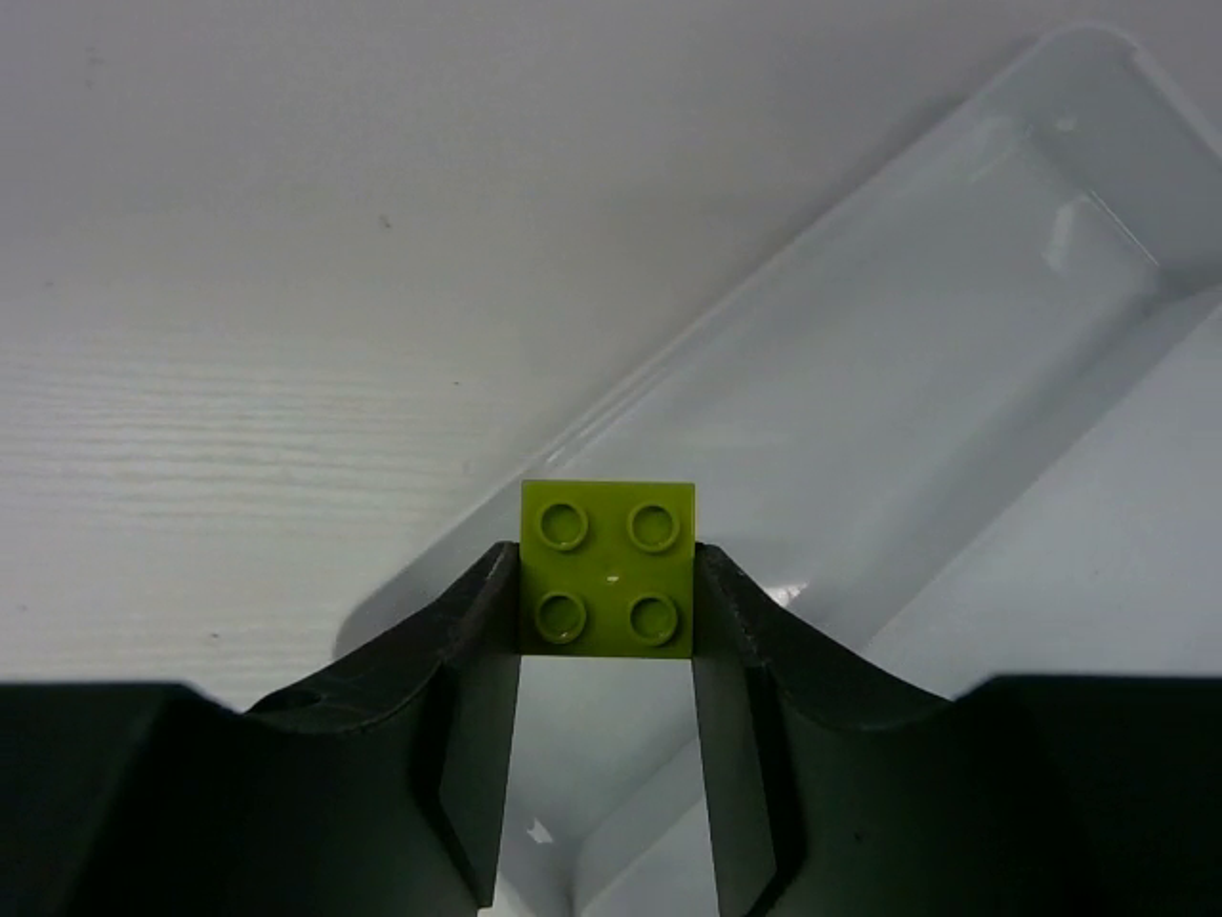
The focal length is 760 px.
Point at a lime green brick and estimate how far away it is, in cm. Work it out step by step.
Position in the image: (608, 545)
Opposite edges: (604, 656), (608, 483)
Size in the image = √((608 - 604)² + (656 - 483)²) = 173 px
Real size ≈ 3.1 cm
Depth = focal length × real size / size in the image = 760 × 3.1 / 173 = 13.6 cm
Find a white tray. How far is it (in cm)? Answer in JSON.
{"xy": [944, 425], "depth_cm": 22.5}
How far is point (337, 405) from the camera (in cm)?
21.7
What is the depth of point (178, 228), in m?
0.22
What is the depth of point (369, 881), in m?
0.06
